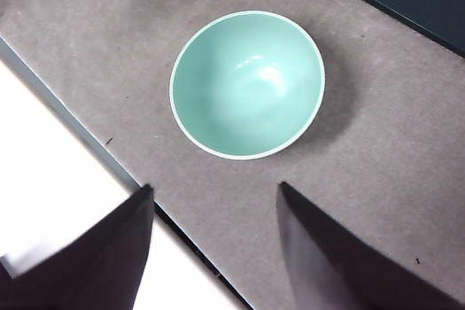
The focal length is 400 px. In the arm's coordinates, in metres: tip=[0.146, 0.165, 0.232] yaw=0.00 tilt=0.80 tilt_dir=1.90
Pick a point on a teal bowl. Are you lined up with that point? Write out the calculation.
Teal bowl: pixel (246, 86)
Where the gripper would land if lowered vertically: (298, 235)
Error right in the image ≈ -0.036 m
Error up in the image ≈ 0.125 m
Image right, in the arm's axes = (cos(yaw), sin(yaw)) = (cos(0.00), sin(0.00)) = (1.000, 0.000)
Image up, in the arm's axes = (-sin(yaw), cos(yaw)) = (0.000, 1.000)
Move = error right × image right + error up × image up = -0.036 × (1.000, 0.000) + 0.125 × (0.000, 1.000) = (-0.036, 0.125) m
Goal = tip + move = (0.146, 0.165) + (-0.036, 0.125) = (0.110, 0.290) m
Distance to move = √((-0.036)² + 0.125²) = 0.130 m
Lined up (within 0.02 m)? 0.130 ≥ 0.02, so no
